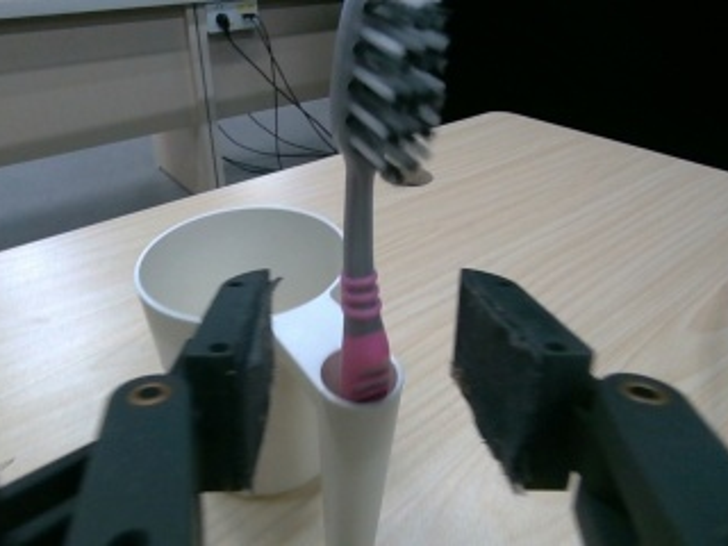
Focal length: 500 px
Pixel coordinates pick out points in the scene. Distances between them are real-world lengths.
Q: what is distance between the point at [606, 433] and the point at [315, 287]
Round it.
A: approximately 0.15 m
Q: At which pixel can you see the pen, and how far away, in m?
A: not in frame
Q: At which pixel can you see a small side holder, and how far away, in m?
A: [360, 435], 0.12 m
